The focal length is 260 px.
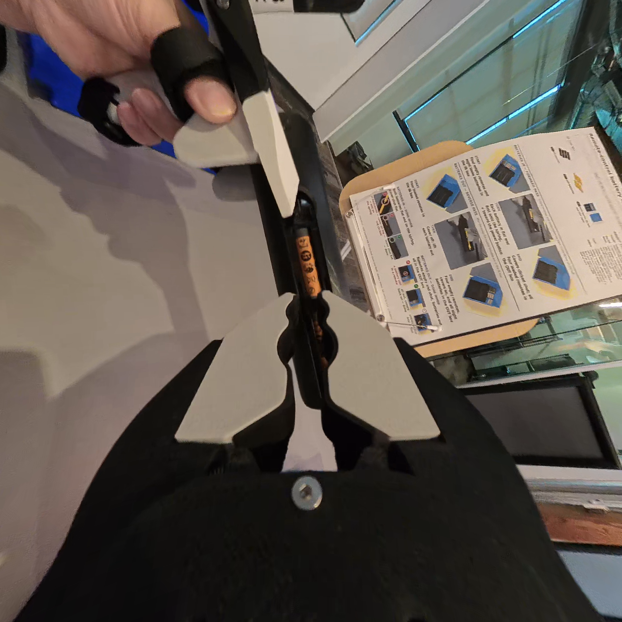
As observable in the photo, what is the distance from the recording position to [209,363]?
86 mm

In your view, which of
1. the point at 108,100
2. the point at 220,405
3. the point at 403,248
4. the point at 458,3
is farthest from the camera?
the point at 458,3

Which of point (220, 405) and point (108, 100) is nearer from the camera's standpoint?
point (220, 405)

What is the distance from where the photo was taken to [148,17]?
0.12m

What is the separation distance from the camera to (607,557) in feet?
1.70

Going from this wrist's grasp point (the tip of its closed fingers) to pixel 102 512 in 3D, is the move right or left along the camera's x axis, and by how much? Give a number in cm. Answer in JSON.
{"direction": "left", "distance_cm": 4.0}

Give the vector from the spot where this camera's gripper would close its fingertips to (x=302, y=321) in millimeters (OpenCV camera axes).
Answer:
(-4, 13, 11)

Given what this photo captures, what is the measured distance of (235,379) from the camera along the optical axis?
0.262ft

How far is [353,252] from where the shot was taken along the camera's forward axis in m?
0.46

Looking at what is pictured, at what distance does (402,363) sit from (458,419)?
2.2 cm

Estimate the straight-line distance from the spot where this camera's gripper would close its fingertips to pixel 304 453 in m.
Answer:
0.33

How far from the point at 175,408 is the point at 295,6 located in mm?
253

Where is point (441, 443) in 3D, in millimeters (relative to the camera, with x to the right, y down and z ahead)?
(31, 32, 63)

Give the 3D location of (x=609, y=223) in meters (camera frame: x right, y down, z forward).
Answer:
(0.464, -0.136, 0.406)

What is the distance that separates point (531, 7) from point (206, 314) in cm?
469.5

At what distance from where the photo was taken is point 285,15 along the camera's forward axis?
2.25 m

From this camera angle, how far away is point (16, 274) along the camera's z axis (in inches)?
8.41

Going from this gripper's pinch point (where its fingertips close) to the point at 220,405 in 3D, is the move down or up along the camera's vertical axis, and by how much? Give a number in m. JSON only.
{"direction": "down", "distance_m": 0.032}

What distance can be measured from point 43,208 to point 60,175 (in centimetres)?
4.4

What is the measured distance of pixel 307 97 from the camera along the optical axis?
3000mm

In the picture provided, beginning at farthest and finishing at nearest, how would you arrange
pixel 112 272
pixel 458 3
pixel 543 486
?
1. pixel 543 486
2. pixel 458 3
3. pixel 112 272

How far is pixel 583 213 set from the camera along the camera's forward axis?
1.329 feet

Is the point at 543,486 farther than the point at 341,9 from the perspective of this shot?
Yes

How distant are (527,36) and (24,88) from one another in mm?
4938

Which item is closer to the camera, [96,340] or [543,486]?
[96,340]

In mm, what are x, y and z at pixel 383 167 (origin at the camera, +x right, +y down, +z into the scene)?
(130, -259, 472)

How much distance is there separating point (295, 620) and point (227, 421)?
0.129ft
